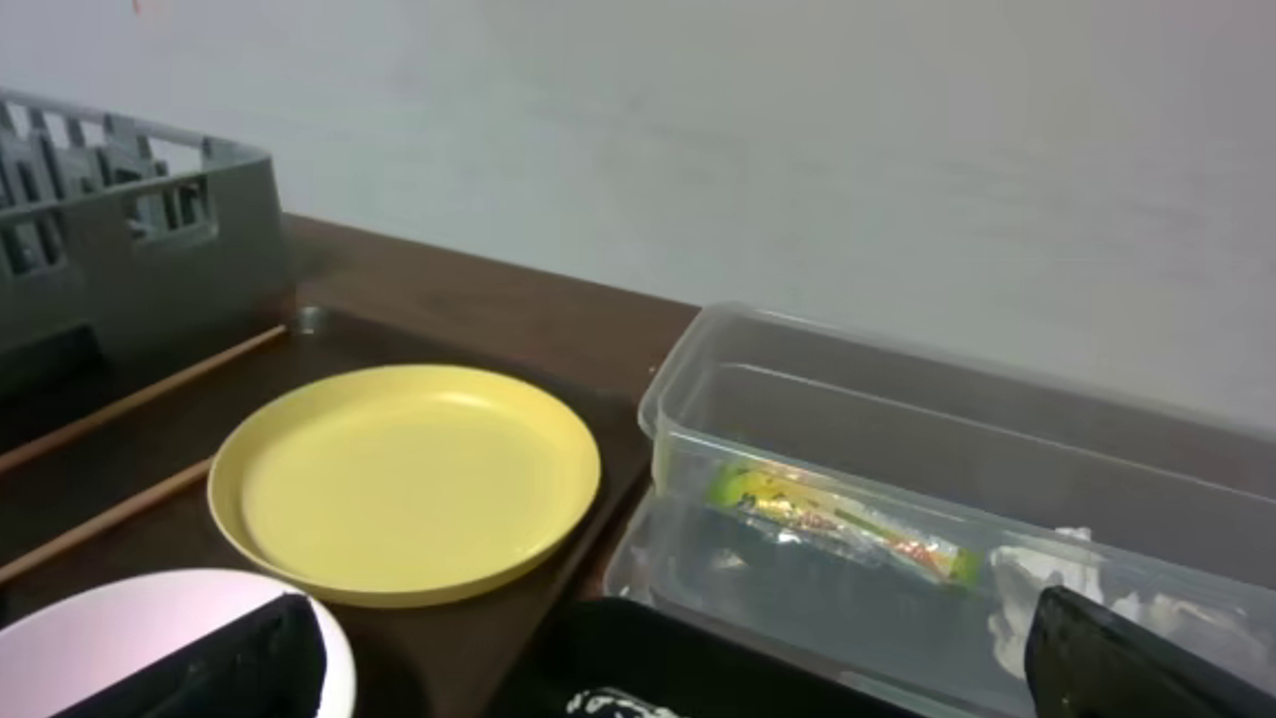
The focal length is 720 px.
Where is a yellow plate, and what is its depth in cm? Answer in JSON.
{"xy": [405, 482], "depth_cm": 37.1}
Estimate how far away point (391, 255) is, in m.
0.651
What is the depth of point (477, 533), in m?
0.344
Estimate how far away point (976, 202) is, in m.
0.536
